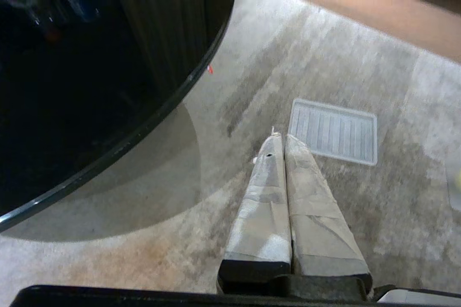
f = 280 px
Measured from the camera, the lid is 84.8 centimeters away.
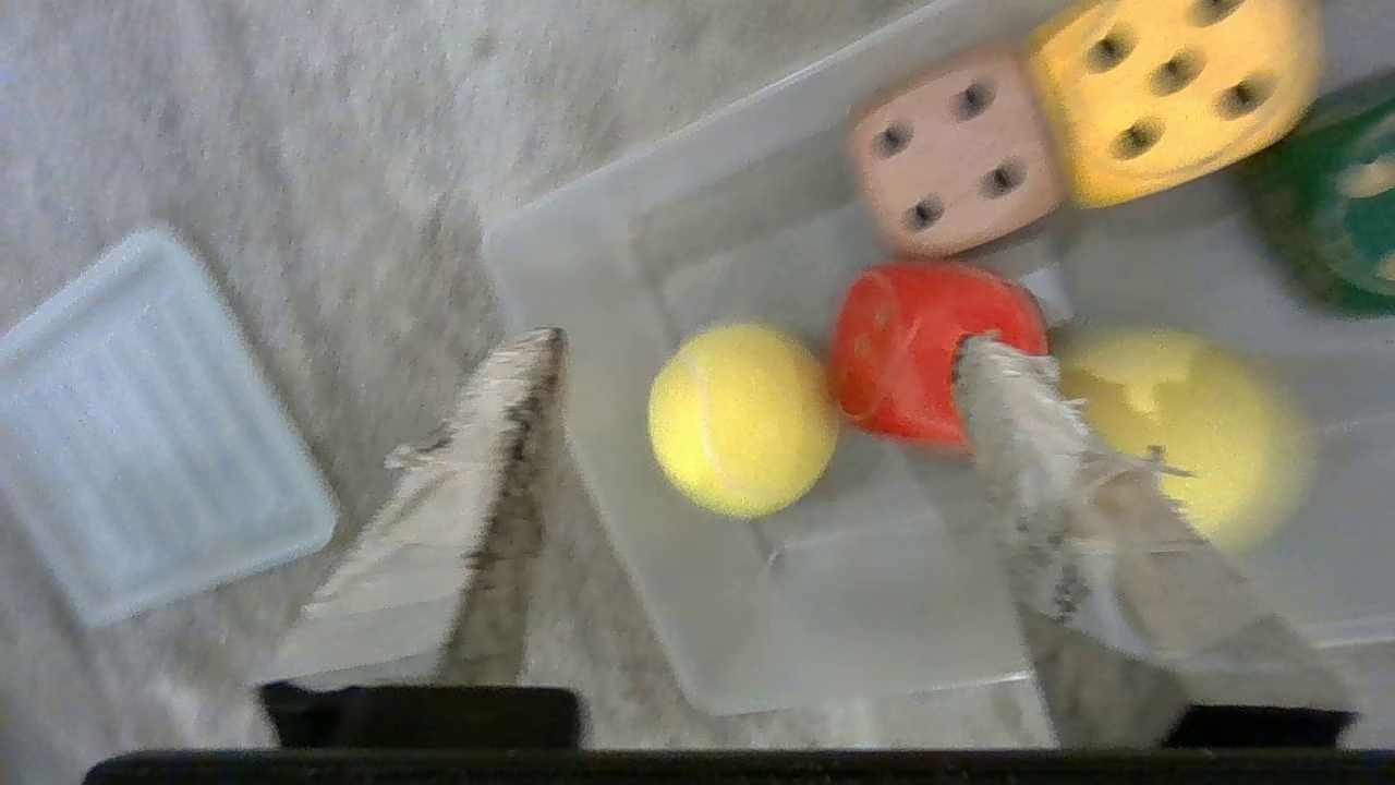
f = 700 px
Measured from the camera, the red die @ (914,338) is 20.9 centimeters away.
